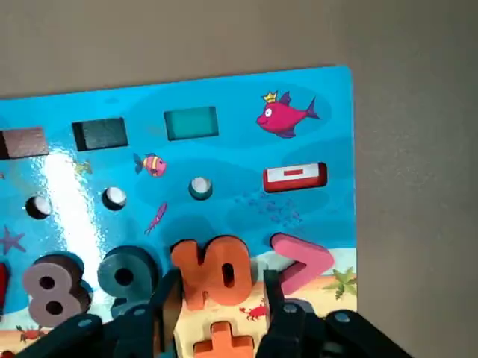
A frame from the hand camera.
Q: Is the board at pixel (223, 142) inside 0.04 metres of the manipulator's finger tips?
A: No
